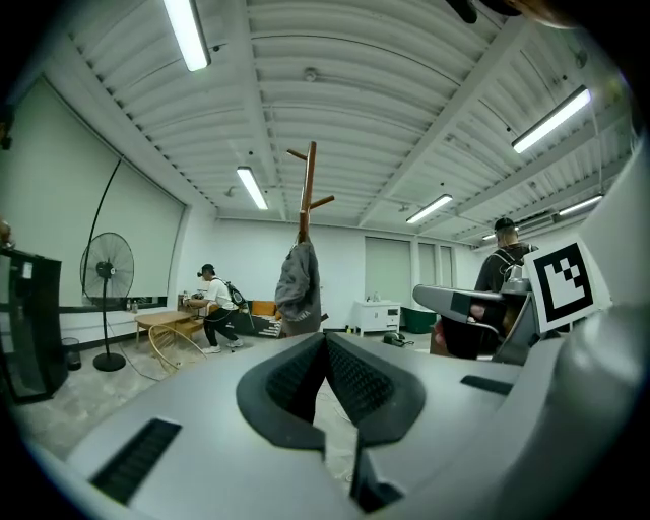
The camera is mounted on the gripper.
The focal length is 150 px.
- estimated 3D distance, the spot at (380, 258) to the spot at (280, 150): 4.15 metres
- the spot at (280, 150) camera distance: 2.25 metres
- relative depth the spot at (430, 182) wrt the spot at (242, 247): -1.79 metres
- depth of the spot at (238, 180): 3.02 metres
